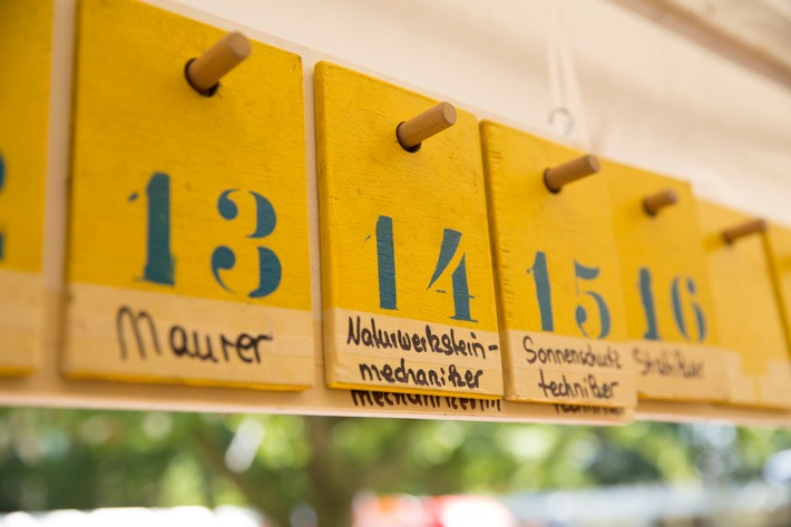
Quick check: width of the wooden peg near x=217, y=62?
0.011 meters
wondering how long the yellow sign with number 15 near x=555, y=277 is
0.136 meters
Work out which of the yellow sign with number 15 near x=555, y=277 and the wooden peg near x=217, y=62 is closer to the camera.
the wooden peg
